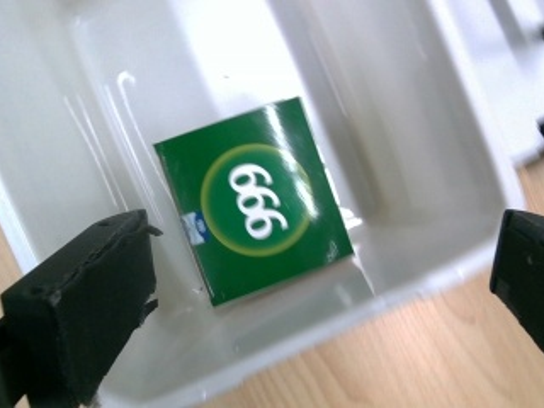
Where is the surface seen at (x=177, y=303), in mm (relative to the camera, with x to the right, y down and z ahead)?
(-63, 67, 252)

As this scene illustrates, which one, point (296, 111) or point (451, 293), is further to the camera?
point (451, 293)

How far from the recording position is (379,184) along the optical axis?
9.99 inches

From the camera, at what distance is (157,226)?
25.3cm

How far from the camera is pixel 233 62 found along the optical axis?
25.4cm

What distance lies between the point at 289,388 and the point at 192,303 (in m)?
0.091

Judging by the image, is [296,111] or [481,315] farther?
[481,315]

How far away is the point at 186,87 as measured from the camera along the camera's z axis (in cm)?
25.3

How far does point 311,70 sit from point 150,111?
0.114 m

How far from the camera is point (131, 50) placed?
0.252 metres

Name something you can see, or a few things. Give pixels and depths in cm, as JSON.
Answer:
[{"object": "green box", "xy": [259, 198], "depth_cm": 20.0}]

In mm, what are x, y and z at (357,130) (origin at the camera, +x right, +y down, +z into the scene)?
(60, -52, 255)

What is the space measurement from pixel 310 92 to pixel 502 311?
211 millimetres

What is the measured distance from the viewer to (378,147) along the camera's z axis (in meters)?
0.244

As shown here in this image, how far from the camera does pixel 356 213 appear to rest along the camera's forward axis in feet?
0.840

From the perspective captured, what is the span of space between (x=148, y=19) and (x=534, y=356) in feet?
1.197

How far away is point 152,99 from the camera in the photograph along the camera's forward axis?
0.253m
